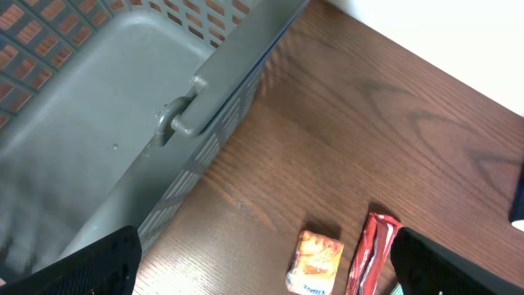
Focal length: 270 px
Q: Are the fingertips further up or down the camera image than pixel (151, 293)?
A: up
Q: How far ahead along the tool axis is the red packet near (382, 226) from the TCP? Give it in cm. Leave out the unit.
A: 20
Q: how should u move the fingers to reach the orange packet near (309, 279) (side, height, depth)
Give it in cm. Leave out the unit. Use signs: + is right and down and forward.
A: (6, 21, 15)
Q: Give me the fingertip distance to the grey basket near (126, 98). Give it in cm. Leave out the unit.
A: 31
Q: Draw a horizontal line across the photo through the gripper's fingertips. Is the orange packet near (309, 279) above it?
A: no
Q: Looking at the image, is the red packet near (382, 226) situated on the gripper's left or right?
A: right
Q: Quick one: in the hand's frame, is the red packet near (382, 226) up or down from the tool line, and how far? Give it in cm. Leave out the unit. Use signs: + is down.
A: 17
